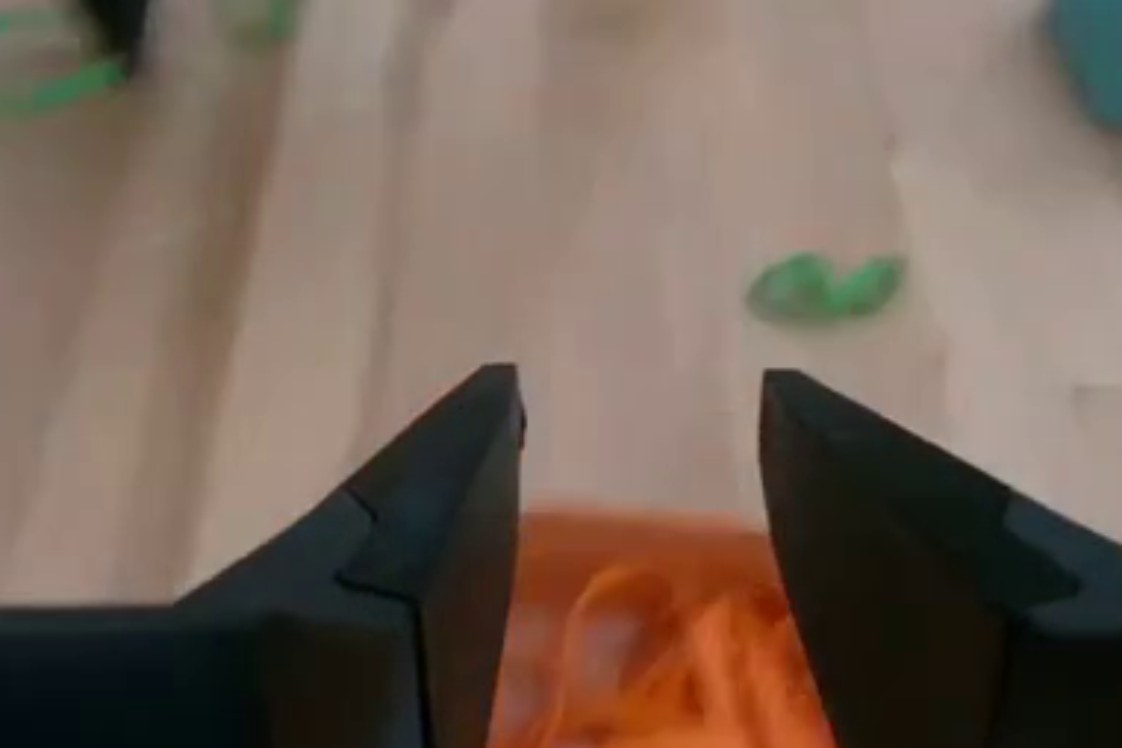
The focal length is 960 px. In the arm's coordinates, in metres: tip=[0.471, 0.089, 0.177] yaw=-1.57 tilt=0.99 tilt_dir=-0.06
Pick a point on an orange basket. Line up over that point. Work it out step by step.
Orange basket: pixel (652, 669)
Where the gripper would land: (539, 696)
Offset right in the image: about 0.027 m
Offset up in the image: about 0.004 m
Image right, in the arm's axes = (cos(yaw), sin(yaw)) = (cos(-1.57), sin(-1.57)) = (0.001, -1.000)
Image up, in the arm's axes = (-sin(yaw), cos(yaw)) = (1.000, 0.001)
Move = offset right * image right + offset up * image up = 0.027 * (0.001, -1.000) + 0.004 * (1.000, 0.001) = (0.004, -0.027) m
New position = tip + move = (0.471, 0.089) + (0.004, -0.027) = (0.475, 0.062) m
Length of the move = sqrt(0.004^2 + (-0.027)^2) = 0.027 m
Lined up before moving (within 0.02 m)? 0.027 >= 0.02, so no
